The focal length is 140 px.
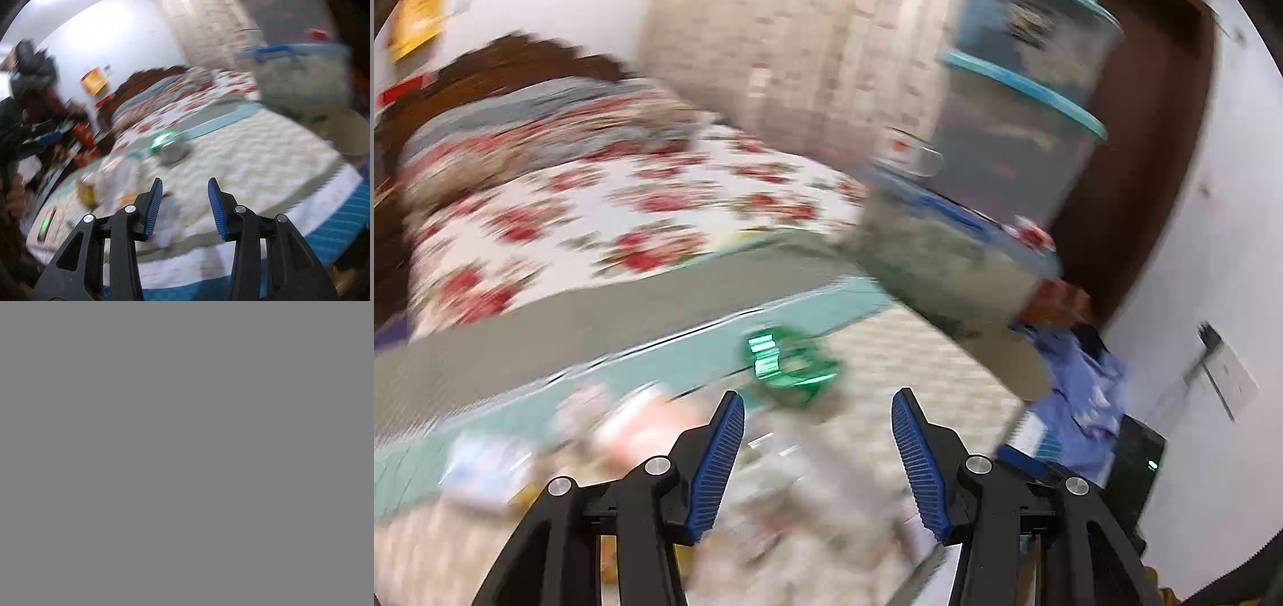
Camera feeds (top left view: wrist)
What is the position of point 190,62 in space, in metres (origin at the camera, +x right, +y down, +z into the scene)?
(0.111, -1.531, 2.177)

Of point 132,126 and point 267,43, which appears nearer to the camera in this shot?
point 267,43

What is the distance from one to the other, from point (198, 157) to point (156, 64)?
2.514 meters

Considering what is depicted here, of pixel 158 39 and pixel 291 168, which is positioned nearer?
pixel 291 168

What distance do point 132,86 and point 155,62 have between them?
612 mm

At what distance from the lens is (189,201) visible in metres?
0.204

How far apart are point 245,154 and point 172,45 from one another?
2.720 m

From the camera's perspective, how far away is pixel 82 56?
172.2 centimetres

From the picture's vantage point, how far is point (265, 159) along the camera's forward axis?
212 mm

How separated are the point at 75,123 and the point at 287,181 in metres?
2.630

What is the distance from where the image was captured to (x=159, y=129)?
2.824 ft

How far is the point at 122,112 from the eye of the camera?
1786 mm

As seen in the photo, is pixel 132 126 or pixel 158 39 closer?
pixel 132 126

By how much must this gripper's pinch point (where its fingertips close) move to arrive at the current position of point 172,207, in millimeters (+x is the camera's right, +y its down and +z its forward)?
(-20, 51, 80)

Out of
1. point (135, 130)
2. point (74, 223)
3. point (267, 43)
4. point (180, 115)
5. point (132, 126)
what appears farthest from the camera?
point (132, 126)

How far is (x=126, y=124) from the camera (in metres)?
1.445

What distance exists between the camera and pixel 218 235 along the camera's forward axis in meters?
0.143

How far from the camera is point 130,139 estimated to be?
100.7 centimetres

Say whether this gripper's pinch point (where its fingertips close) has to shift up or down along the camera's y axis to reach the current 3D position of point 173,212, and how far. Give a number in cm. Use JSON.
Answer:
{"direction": "down", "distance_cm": 5.6}

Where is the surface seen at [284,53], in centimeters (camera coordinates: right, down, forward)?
(28.0, -26.8, 25.9)

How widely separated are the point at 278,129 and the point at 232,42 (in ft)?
4.566

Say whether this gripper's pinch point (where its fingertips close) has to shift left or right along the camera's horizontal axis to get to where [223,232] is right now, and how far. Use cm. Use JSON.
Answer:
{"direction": "right", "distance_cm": 2.1}

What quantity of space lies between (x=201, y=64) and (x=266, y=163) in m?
2.198

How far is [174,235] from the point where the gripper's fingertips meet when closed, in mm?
83

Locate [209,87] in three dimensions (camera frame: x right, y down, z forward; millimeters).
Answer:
(268, -673, 1433)

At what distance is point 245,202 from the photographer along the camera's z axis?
0.541 ft

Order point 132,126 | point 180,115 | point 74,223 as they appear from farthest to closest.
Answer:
point 132,126, point 180,115, point 74,223
